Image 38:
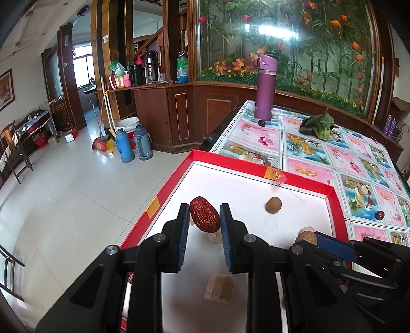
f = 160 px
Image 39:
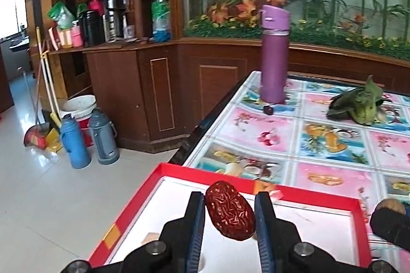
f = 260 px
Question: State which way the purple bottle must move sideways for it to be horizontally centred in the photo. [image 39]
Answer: left

